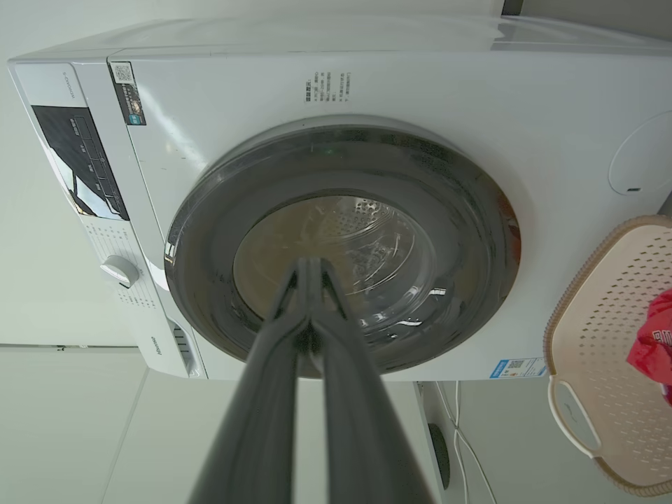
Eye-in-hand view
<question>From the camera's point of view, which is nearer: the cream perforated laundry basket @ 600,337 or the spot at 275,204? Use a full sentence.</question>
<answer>Out of the cream perforated laundry basket @ 600,337 and the spot at 275,204, closest to the camera is the spot at 275,204.</answer>
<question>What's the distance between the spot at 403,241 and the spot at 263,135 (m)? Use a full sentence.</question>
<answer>In the real scene, the spot at 403,241 and the spot at 263,135 are separated by 0.278 m, point to point.</answer>
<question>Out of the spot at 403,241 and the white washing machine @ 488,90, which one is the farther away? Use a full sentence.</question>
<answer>When the spot at 403,241 and the white washing machine @ 488,90 are compared by camera distance, the farther is the spot at 403,241.</answer>
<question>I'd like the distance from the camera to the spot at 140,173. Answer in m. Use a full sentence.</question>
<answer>From the viewpoint of this photo, the spot at 140,173 is 0.400 m away.</answer>
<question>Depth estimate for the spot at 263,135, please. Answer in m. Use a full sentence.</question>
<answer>Measured from the camera, the spot at 263,135 is 0.376 m away.</answer>
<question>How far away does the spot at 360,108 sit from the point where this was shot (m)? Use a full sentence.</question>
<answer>The depth of the spot at 360,108 is 0.375 m.</answer>
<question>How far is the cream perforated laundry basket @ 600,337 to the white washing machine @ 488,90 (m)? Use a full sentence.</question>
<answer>The distance of the cream perforated laundry basket @ 600,337 from the white washing machine @ 488,90 is about 0.426 m.</answer>
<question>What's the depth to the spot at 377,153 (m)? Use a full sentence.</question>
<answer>The spot at 377,153 appears at a camera distance of 0.363 m.</answer>
